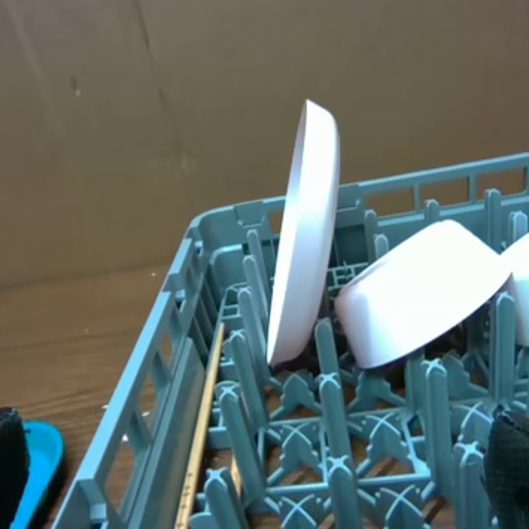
I'd like the real length of the bowls, please. A rough figure will do.
About 102 mm, I think.
Measure how far the rack at (155,382) and the plate at (303,230) are from each other. A rough figure will do.
Approximately 134 mm.
i need the depth for the chopstick
A rough figure will do.
It's roughly 331 mm from the lens.
